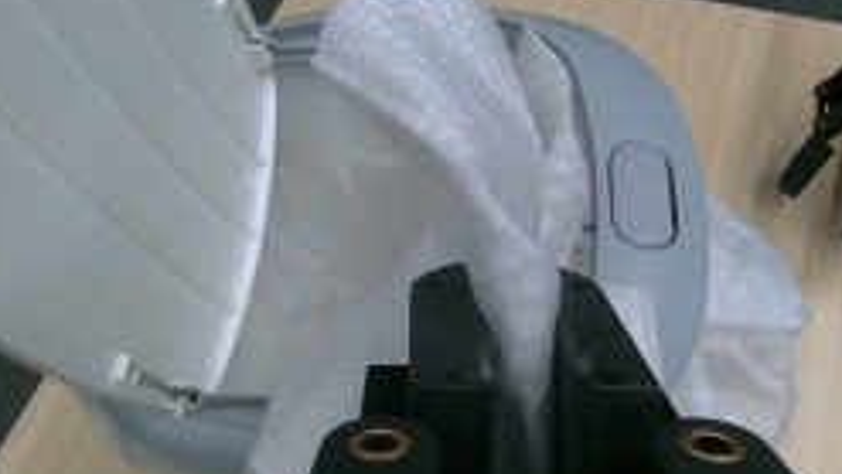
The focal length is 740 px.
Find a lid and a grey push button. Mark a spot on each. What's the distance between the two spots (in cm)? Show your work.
Lid: pixel (63, 104), depth ≈ 19.3 cm
Grey push button: pixel (642, 172), depth ≈ 24.5 cm
Difference across the image ≈ 16.7 cm
Depth difference = 24.5 - 19.3 = 5.2 cm
Straight-line distance = √(difference across the image² + depth difference²) = √(16.7² + 5.2²) = 17.5 cm
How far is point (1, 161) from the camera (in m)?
0.170
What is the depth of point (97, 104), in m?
0.207
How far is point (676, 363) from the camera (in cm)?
21.7
